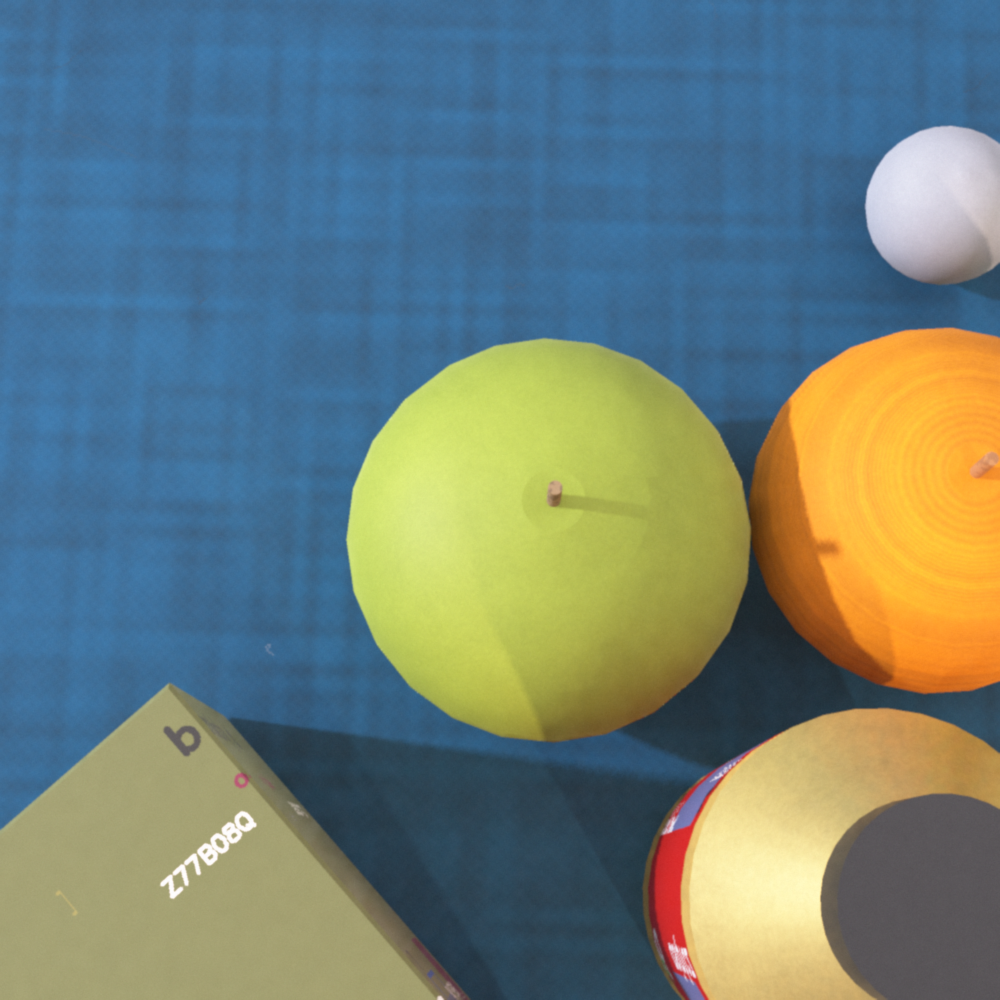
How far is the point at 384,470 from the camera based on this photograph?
12.83 inches

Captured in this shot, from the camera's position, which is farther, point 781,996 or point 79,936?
point 79,936

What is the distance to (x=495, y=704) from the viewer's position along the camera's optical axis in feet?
1.059

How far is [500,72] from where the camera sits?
40.7 centimetres

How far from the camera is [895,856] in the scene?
0.237m

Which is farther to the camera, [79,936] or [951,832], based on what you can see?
[79,936]

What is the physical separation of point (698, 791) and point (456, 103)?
17.2 centimetres

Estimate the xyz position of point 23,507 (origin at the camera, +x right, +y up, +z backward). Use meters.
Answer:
(-0.105, -0.002, -0.385)

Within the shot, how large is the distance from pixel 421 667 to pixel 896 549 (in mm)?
90

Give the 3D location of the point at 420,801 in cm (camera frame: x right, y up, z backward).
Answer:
(-1.7, -6.4, -37.1)

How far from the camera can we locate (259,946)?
0.990 ft

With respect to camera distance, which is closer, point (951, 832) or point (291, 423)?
point (951, 832)

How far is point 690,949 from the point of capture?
0.282 metres

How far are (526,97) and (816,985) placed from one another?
226mm

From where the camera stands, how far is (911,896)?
0.236 m

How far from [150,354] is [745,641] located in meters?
0.147

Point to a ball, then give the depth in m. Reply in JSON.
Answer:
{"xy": [938, 205], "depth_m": 0.366}

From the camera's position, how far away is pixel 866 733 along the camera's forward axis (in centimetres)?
27.4
